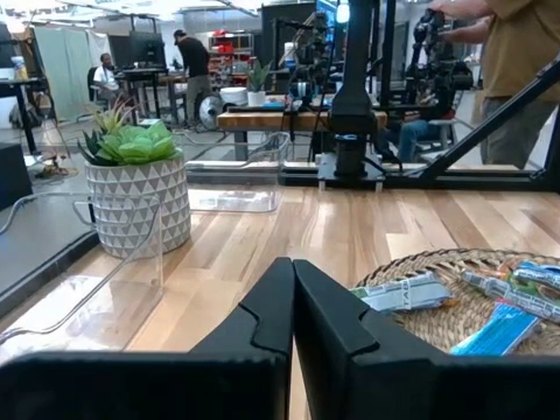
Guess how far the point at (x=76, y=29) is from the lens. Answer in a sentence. It's roughly 4598 millimetres from the lens.
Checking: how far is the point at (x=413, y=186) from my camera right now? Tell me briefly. Roughly 743 millimetres from the viewpoint.
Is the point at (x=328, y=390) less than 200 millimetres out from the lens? yep
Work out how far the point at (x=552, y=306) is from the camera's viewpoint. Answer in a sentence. The point at (x=552, y=306) sits about 351 millimetres away.
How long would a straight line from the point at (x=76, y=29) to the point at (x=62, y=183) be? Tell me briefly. 2118 millimetres
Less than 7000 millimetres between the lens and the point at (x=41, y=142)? yep
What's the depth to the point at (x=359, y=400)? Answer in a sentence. I'd say 56 millimetres.
